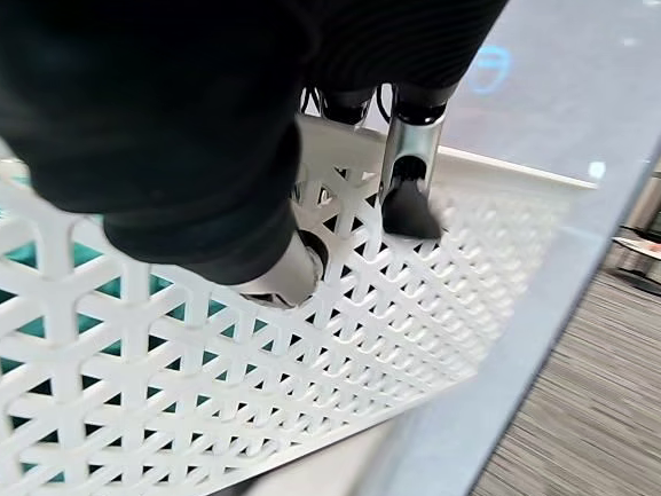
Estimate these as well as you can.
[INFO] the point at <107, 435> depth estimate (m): 0.119
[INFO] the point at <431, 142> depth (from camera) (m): 0.110
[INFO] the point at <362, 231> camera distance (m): 0.143
